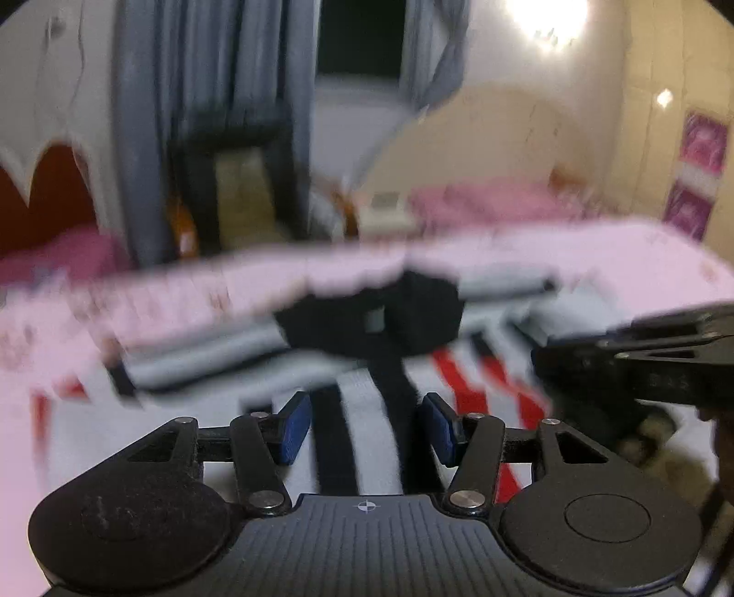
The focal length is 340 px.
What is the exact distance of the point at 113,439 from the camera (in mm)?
140

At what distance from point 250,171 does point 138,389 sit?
1.103m

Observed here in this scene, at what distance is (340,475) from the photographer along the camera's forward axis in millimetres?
148

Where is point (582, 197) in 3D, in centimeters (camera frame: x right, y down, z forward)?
(141.0, -80.9, 184.3)

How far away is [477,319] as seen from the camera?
0.255 meters

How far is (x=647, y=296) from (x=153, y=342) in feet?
1.632

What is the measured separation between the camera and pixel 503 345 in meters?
0.229

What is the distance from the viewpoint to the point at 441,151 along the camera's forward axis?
61.90 inches

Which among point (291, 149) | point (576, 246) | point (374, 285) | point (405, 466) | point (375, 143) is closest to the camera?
point (405, 466)

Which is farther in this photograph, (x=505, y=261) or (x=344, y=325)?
(x=505, y=261)

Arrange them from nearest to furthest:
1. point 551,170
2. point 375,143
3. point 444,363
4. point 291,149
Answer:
point 444,363 → point 291,149 → point 375,143 → point 551,170

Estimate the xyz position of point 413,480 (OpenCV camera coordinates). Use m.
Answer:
(0.021, 0.073, 0.146)

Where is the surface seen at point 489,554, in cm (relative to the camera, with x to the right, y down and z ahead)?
(2.2, 4.1, 4.8)

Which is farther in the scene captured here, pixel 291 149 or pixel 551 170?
pixel 551 170

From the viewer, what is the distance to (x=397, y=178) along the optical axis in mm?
1596

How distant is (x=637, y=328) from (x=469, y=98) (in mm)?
1742

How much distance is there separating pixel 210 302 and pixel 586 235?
52.9cm

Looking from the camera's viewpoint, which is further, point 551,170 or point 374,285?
point 551,170

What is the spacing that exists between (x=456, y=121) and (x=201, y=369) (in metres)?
1.749

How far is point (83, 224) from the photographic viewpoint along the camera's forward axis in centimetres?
102.8

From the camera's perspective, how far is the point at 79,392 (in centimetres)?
15.3

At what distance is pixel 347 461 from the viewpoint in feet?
0.509

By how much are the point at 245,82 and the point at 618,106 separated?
8.998ft
